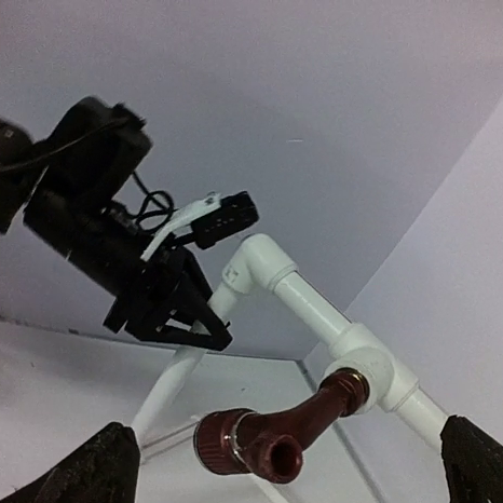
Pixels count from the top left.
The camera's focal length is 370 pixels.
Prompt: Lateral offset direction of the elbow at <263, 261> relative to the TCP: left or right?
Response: Left, judging by the image.

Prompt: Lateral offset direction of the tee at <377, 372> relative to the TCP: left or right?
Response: Right, judging by the image.

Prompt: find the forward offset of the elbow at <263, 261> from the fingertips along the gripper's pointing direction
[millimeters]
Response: 192 mm in the pointing direction.

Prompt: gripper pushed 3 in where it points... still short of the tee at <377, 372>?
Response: Yes.

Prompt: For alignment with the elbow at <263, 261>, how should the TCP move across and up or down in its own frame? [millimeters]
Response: Go 19 mm to the left and 40 mm down.

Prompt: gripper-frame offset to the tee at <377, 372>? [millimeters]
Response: The TCP reaches the tee at <377, 372> after a tool-frame translation of 55 mm to the right, 75 mm down and 106 mm forward.

